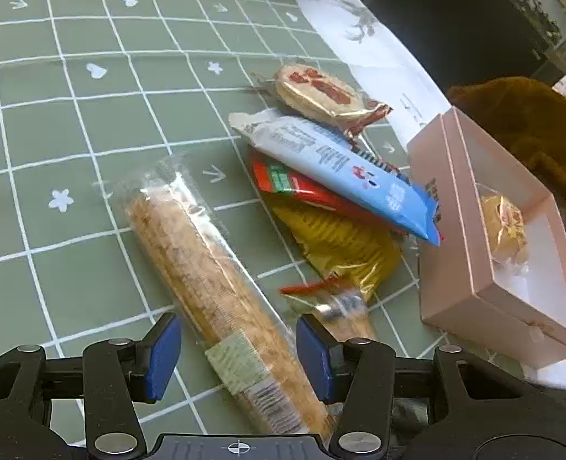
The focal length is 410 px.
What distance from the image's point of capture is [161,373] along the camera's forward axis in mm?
100

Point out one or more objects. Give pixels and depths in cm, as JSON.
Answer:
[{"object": "long cracker pack", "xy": [214, 278], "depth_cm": 18.4}, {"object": "green checked tablecloth", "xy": [43, 124], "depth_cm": 20.8}, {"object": "round red-and-white cracker", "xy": [319, 90], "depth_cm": 31.2}, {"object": "pink box", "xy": [507, 295], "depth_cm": 25.5}]

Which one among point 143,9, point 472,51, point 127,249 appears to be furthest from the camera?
point 472,51

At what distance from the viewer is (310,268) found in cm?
26.0

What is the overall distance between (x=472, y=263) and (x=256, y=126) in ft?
0.57

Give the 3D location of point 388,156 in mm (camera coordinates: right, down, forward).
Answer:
(101, -69, 377)

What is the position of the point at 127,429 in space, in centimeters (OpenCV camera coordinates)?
(-2.6, 3.5, 6.2)

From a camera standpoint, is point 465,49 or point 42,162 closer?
point 42,162

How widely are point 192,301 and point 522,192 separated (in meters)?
0.42

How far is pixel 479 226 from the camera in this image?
274 mm

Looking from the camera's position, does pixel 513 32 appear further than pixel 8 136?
Yes

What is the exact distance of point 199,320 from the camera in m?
0.18

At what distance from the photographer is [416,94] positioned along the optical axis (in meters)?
0.48

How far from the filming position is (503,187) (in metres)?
0.42

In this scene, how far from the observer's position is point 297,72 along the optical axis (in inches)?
12.49

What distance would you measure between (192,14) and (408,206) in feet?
0.85

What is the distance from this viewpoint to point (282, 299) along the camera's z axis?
23.7 centimetres
